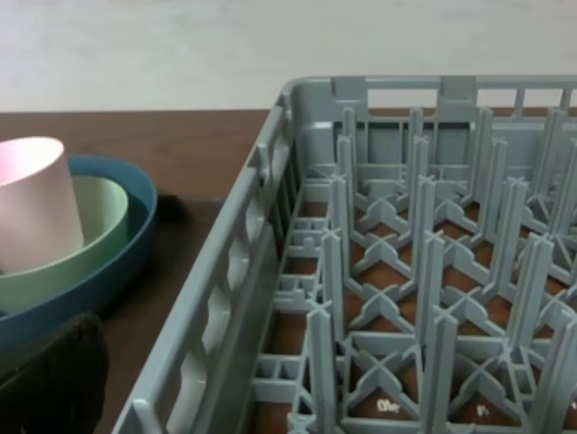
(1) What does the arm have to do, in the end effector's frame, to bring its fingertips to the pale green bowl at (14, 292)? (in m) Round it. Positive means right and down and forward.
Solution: (-0.20, 0.11, 0.16)
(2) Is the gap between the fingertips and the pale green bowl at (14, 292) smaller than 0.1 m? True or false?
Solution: False.
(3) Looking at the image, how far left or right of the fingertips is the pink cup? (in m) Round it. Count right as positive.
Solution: -0.19
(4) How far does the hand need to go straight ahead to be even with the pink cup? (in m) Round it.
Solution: 0.20
